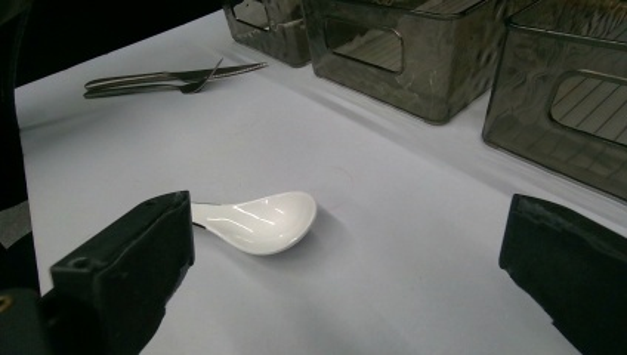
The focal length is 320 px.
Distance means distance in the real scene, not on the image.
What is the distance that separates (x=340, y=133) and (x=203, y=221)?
0.119m

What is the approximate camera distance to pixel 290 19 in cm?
30.6

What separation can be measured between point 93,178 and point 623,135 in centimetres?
38.0

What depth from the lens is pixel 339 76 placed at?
11.33 inches

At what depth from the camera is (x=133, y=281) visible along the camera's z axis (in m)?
0.062

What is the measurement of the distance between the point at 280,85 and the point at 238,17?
126 mm

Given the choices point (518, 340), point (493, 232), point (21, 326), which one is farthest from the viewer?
point (493, 232)

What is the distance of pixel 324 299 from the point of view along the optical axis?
0.513 ft

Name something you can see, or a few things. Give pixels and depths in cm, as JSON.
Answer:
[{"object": "white ceramic spoon", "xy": [259, 221], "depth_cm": 18.5}]

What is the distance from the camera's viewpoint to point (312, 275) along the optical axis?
16.6 cm

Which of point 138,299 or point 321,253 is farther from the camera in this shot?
point 321,253

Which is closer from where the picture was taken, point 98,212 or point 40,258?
point 40,258

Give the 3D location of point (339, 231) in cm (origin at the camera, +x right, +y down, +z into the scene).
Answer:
(1.5, 3.1, 18.3)

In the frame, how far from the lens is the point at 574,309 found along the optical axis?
66mm

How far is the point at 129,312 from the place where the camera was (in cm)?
6.1

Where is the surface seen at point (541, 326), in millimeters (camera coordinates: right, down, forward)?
(93, 61, 130)

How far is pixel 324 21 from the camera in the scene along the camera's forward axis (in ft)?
0.859

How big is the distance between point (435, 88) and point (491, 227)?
0.326 ft
